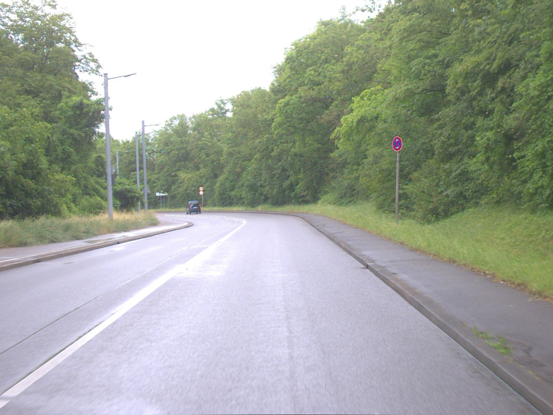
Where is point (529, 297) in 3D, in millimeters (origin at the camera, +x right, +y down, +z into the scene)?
(3107, 1096, 14505)

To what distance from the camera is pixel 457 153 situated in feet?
143

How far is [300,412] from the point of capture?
8.12 m

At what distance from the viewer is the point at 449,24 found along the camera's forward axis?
149ft

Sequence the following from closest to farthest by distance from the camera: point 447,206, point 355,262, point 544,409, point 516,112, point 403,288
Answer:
1. point 544,409
2. point 403,288
3. point 355,262
4. point 516,112
5. point 447,206

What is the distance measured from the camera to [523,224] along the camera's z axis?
29.6 metres

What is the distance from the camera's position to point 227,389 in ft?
29.8

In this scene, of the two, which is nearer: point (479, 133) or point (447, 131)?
point (479, 133)

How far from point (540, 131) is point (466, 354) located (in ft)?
63.7

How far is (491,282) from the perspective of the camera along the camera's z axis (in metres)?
17.0

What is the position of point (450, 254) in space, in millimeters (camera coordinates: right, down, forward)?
(3354, 896, 22736)

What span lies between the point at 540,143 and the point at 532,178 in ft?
5.34

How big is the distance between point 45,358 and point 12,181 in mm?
39362

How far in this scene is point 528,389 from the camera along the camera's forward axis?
8.50 m

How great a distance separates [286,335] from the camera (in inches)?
491

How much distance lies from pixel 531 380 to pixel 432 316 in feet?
16.5

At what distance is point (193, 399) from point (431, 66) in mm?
36486

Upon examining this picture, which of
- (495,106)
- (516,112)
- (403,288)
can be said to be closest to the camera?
(403,288)

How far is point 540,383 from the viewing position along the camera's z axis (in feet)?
28.4

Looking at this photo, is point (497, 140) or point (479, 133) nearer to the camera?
point (497, 140)

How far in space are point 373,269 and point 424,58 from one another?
77.3 feet

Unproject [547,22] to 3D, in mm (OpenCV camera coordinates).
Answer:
(7045, -4786, 30746)

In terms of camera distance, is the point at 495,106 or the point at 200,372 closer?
the point at 200,372
